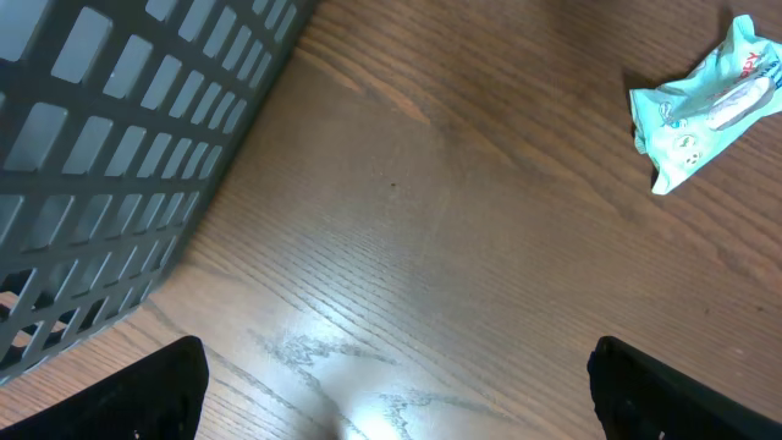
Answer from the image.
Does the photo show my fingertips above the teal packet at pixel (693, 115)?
no
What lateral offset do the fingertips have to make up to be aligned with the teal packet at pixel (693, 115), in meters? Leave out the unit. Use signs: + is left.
-0.203
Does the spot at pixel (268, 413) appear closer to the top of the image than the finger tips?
no
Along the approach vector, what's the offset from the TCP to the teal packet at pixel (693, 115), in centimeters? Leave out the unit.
19.9
